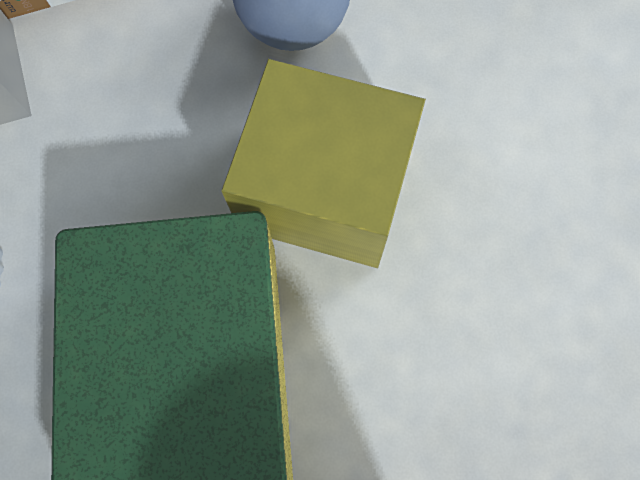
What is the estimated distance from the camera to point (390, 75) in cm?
24.7

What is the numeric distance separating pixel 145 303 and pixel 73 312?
0.021 metres

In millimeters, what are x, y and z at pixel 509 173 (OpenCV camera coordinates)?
(68, -24, 236)

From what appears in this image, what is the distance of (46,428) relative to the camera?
21.3cm

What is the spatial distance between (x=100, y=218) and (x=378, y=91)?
10.8cm

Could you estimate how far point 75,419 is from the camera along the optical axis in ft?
0.587

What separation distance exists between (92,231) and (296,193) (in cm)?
6.2

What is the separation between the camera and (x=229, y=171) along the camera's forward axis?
0.194 meters

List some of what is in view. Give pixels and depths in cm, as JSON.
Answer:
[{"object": "block", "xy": [324, 160], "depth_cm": 19.5}]

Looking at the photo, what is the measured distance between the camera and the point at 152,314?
7.35 inches

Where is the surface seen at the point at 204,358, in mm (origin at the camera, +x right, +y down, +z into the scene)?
(-32, 33, 183)

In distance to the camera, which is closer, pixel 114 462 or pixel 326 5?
pixel 114 462

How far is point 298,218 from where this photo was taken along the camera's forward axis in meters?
0.197

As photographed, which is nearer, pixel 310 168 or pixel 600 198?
pixel 310 168

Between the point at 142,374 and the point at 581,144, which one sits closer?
the point at 142,374

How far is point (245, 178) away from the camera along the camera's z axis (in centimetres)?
19.4

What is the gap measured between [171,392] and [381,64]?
0.144 metres

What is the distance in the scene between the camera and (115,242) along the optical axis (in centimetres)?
19.3
